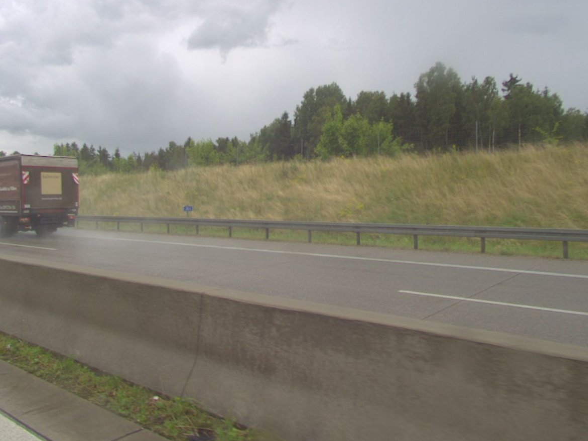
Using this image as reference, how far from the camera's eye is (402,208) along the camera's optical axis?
21.2 m

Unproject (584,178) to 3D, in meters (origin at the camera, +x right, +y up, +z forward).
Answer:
(10.39, 1.52, 19.04)

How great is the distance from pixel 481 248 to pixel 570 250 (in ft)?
7.02

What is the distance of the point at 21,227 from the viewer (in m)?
19.6

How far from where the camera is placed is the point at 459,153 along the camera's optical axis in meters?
23.8

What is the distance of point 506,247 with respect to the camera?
16.3 metres

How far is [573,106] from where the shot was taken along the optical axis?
3269 inches

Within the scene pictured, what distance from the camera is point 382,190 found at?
23.0 metres

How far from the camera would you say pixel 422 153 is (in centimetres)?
2462

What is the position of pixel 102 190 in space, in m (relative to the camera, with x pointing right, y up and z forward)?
(-8.00, 1.21, 20.31)

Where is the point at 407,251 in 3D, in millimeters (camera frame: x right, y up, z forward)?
(3155, -817, 14488)

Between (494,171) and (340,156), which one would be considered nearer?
(494,171)

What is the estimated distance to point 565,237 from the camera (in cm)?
1364

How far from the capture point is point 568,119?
8341cm

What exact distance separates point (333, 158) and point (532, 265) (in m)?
17.1

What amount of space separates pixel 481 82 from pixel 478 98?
6.89 ft

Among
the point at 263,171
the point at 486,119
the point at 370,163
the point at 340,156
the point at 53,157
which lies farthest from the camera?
the point at 486,119

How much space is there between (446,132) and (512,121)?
343 inches

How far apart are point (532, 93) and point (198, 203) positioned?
2174 inches

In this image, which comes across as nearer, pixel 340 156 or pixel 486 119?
pixel 340 156

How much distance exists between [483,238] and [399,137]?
12.2 meters

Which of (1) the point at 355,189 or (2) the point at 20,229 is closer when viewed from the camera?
(2) the point at 20,229

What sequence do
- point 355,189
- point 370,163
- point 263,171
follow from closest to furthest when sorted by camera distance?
1. point 355,189
2. point 370,163
3. point 263,171
